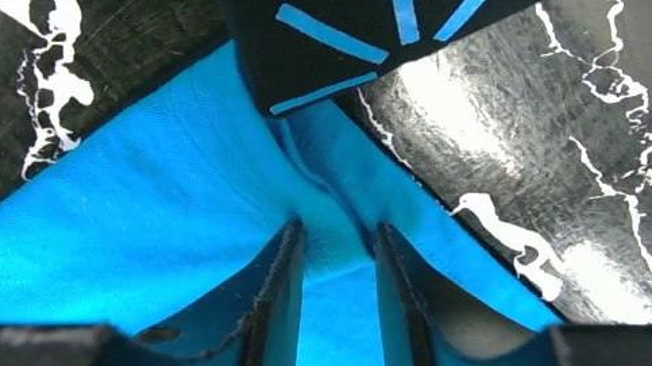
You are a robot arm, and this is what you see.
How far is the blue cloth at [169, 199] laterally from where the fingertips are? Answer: 4.6 centimetres left
